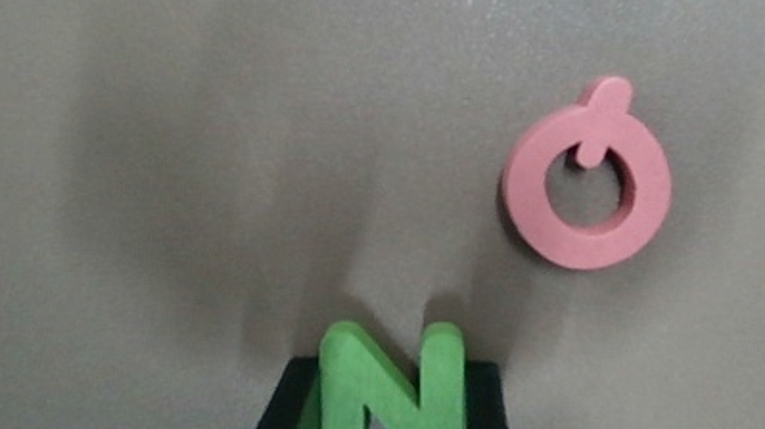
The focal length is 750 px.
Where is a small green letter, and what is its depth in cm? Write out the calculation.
Position in the image: (363, 382)
Edges: (323, 401), (463, 401)
Size in pixels = 463 - 323 = 140 px
Actual size ≈ 2.8 cm
Depth = focal length · actual size / size in pixels = 750 · 2.8 / 140 = 15.0 cm
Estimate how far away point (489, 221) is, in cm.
15.7
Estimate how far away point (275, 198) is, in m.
0.155
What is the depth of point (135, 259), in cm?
15.5
